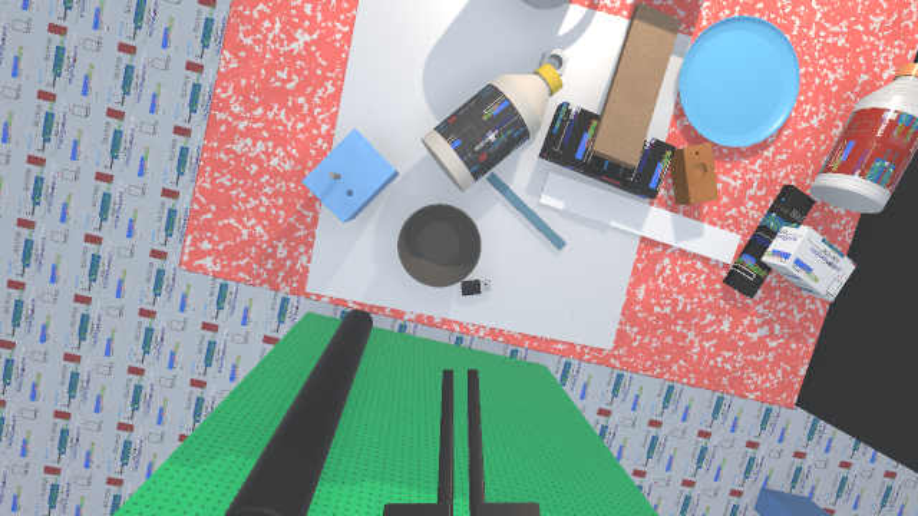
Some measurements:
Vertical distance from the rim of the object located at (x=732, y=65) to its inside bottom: 7 mm
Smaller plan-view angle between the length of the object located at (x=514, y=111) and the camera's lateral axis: 39 degrees
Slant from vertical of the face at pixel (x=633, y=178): 90 degrees
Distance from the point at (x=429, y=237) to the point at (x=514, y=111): 158 mm
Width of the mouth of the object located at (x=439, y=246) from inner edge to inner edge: 81 mm
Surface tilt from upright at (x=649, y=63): 78 degrees
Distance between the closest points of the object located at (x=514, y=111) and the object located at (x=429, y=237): 17 mm
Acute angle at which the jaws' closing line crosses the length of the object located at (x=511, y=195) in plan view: 44 degrees
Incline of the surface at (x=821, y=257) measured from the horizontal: 10 degrees
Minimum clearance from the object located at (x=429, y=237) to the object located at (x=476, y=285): 20 mm
